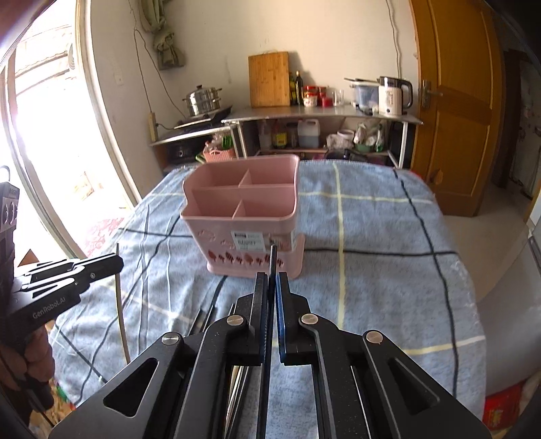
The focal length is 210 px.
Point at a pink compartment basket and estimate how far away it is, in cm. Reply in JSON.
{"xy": [241, 205], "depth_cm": 26.4}
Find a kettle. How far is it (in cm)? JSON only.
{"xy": [391, 93], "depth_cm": 79.9}
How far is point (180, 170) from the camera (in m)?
0.652
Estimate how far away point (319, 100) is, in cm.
124.2
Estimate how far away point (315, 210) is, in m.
0.390
